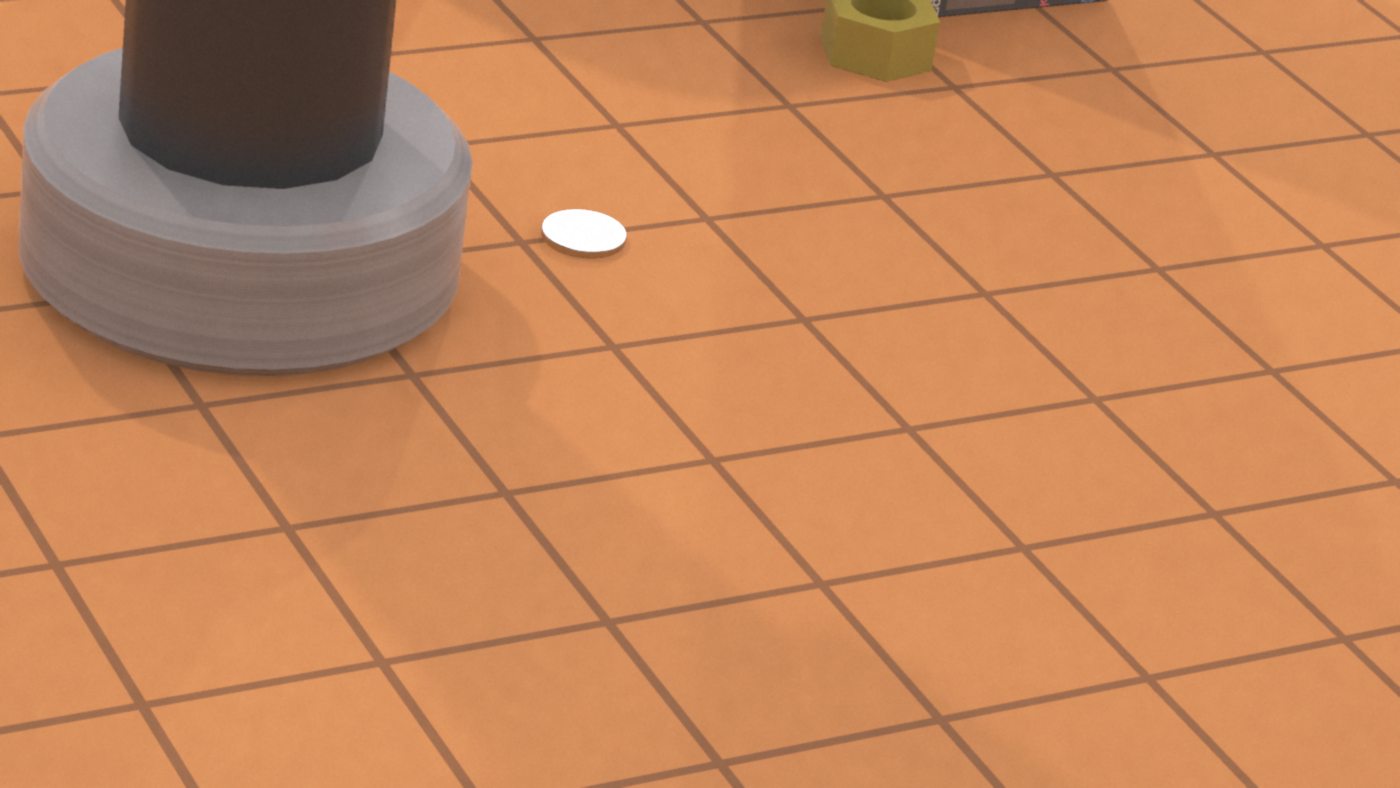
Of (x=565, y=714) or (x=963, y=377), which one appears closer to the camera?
(x=565, y=714)

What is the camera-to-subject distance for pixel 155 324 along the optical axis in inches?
30.76

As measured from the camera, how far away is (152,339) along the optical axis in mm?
783

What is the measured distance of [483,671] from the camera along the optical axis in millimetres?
712

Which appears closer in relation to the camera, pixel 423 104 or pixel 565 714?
pixel 565 714

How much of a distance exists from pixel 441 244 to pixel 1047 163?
0.18 metres

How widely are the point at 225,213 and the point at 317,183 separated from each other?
0.079 feet

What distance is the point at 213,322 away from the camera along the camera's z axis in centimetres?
77.9

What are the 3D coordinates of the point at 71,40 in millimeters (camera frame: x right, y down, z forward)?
(-147, -83, 910)

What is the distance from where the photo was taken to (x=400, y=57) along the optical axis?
3.034 ft

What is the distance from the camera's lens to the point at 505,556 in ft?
2.45

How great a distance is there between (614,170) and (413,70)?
6.3cm

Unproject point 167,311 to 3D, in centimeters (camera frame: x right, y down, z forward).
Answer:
(-10.7, -1.7, 77.9)

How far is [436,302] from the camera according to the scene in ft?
2.65

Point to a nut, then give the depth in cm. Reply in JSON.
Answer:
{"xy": [880, 37], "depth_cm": 94.3}

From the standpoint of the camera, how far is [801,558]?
2.489 ft

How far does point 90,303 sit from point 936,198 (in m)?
0.21

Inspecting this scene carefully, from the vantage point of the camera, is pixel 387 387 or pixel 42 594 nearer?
pixel 42 594
